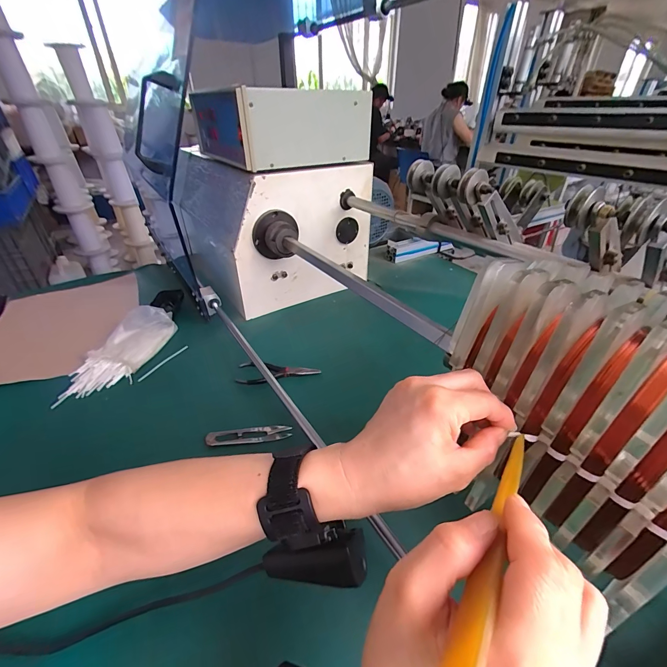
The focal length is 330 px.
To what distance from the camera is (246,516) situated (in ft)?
0.71

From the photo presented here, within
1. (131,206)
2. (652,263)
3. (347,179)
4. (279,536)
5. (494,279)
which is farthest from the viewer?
(131,206)

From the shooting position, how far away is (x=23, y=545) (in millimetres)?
194

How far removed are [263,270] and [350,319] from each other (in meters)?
0.21

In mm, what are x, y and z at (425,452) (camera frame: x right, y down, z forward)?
(54, 70, 195)

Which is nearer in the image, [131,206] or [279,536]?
[279,536]

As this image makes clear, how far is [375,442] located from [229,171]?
1.914 ft

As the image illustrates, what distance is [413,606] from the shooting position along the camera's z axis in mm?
135

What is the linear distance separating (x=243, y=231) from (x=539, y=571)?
1.861 ft

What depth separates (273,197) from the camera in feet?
1.89

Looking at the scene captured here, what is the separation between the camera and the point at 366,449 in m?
0.21

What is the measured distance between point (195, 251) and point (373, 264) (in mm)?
494

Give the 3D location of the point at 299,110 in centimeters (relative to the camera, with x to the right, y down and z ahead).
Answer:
(-5.6, -36.7, 54.4)

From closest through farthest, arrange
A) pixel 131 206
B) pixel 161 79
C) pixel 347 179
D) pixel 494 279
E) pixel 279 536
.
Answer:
1. pixel 279 536
2. pixel 494 279
3. pixel 161 79
4. pixel 347 179
5. pixel 131 206

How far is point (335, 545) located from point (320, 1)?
89.8 cm

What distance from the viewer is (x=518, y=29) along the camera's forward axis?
791 millimetres

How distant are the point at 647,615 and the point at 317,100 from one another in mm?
733

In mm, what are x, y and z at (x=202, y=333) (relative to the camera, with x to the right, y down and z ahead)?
(-245, 0, 622)

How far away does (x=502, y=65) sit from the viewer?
31.74 inches

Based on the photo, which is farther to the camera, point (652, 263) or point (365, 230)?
point (365, 230)

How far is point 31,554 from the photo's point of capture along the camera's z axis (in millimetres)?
195

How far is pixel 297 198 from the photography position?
1.981 ft

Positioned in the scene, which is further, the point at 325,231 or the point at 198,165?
the point at 198,165
